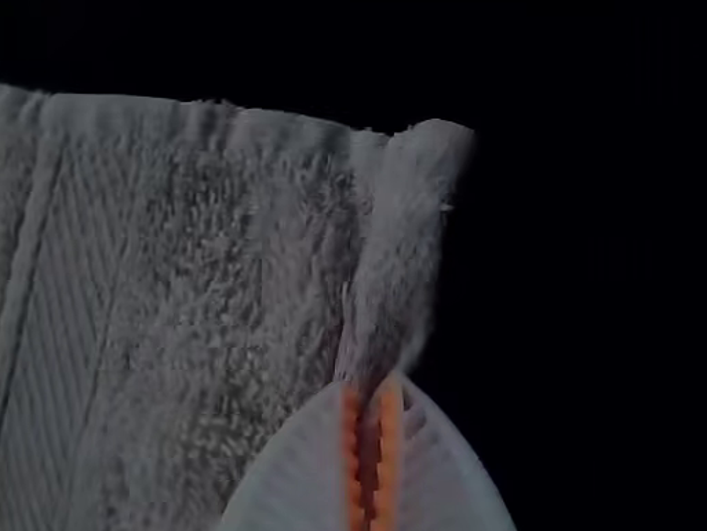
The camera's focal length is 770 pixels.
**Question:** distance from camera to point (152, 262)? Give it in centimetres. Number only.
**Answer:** 12.9

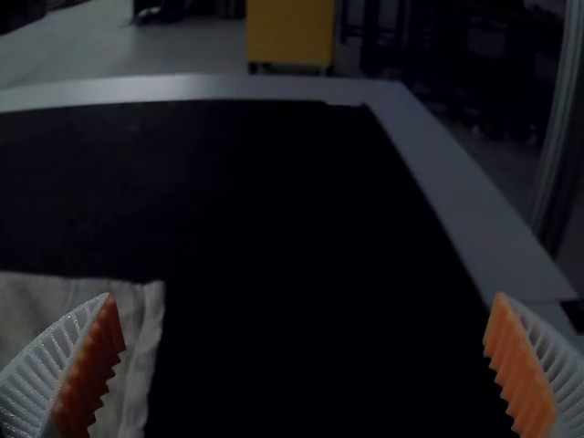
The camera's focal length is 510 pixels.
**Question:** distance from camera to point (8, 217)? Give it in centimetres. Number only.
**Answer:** 49.2

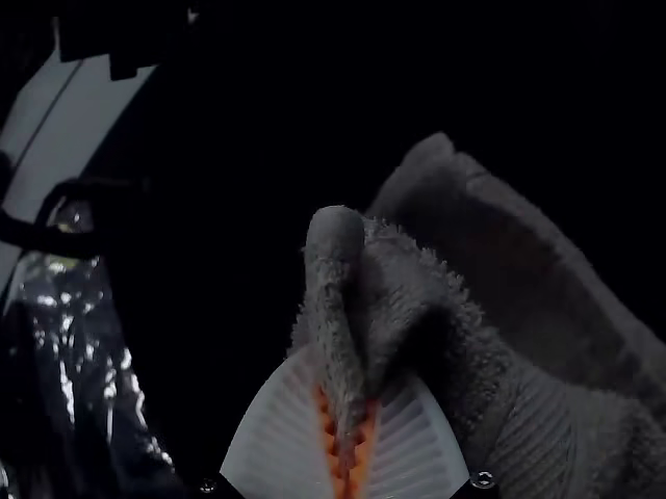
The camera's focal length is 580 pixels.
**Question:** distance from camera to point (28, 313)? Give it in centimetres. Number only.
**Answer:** 36.1

